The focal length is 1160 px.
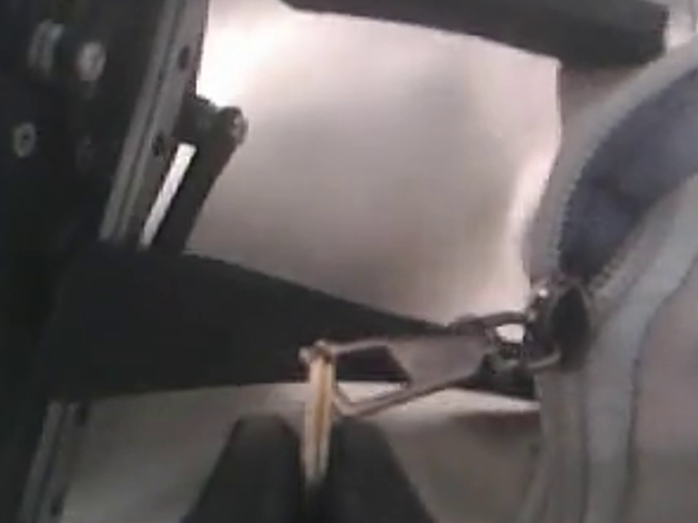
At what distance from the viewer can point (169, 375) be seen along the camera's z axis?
185mm

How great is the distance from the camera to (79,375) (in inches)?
7.22

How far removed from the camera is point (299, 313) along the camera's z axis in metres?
0.188

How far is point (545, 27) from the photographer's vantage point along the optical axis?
6.83 inches

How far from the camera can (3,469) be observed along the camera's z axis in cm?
18.6

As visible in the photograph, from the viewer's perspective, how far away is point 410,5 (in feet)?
0.574

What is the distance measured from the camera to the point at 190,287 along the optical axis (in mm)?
185

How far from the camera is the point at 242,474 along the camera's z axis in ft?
0.335
